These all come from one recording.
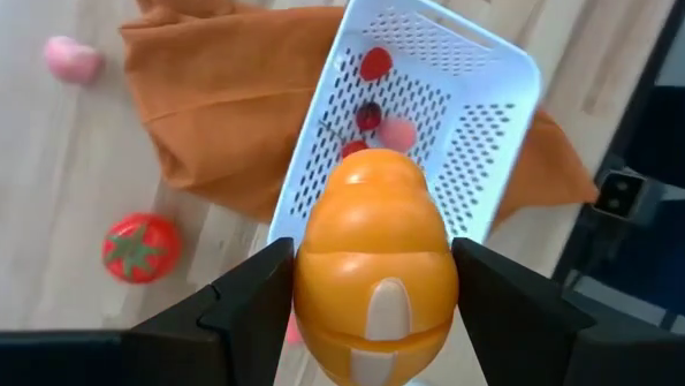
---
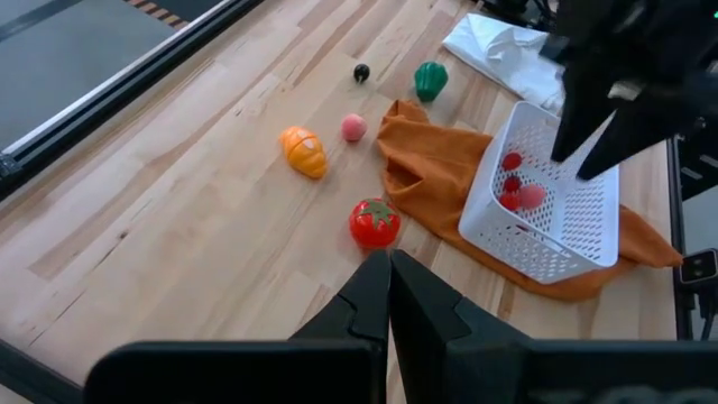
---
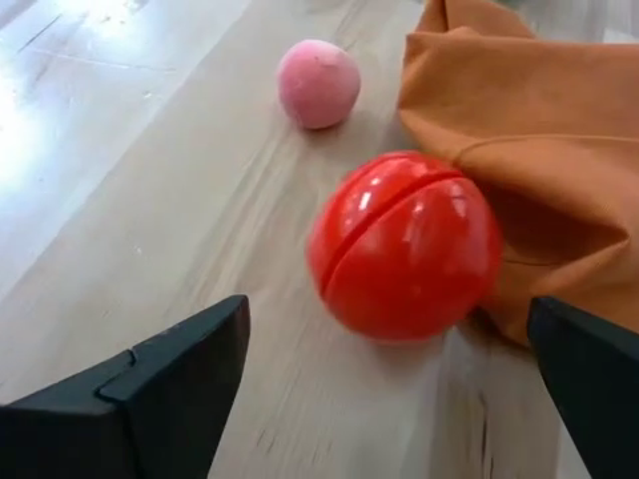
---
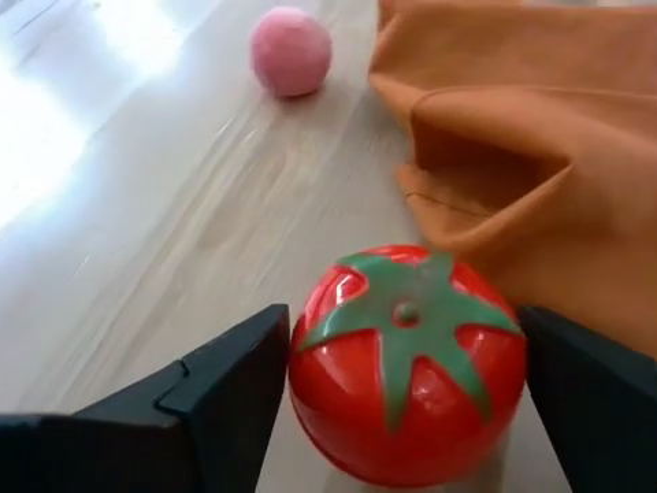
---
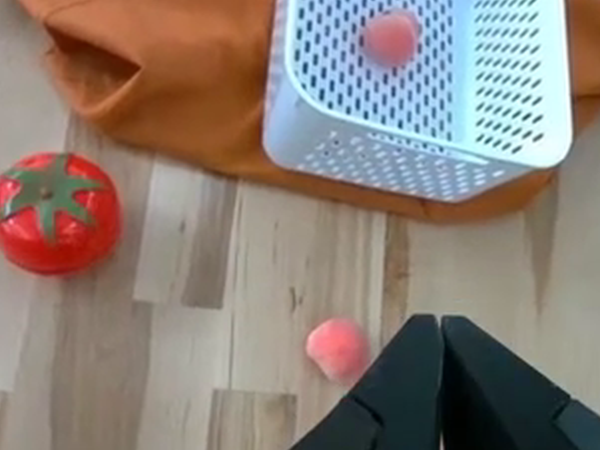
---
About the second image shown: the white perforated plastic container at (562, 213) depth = 48.8 centimeters
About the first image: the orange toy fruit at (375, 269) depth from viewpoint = 8.4 centimeters
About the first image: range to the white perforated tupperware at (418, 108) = 33.2 centimeters
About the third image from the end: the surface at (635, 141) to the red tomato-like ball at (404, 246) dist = 11.8 centimeters
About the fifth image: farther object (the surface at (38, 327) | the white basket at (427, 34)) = The white basket at (427, 34)
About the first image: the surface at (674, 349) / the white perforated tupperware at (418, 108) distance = 30.5 centimeters
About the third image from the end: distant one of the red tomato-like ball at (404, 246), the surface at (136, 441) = The red tomato-like ball at (404, 246)
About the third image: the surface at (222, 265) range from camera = 15.1 centimeters
